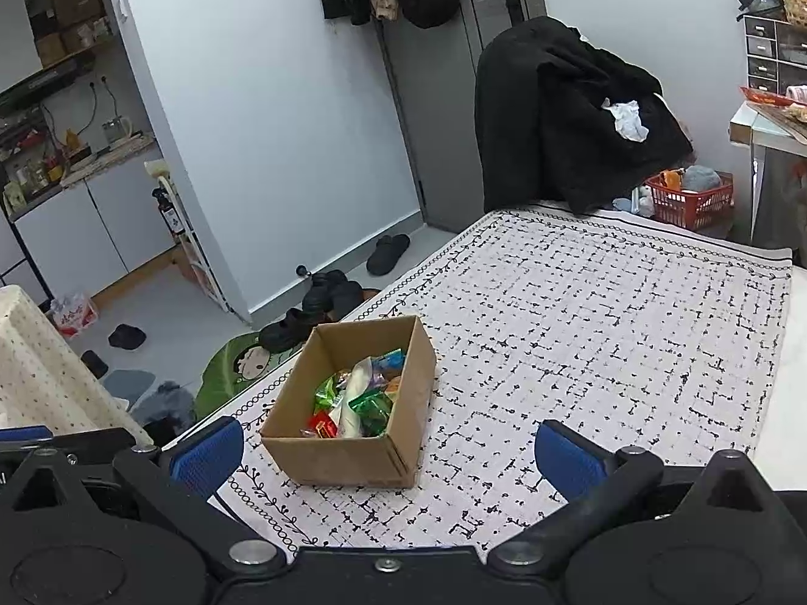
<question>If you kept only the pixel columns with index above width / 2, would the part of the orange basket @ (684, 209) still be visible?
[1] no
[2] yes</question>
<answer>[2]</answer>
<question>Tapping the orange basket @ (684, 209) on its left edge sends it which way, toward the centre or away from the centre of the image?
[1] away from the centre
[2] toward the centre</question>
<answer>[1]</answer>
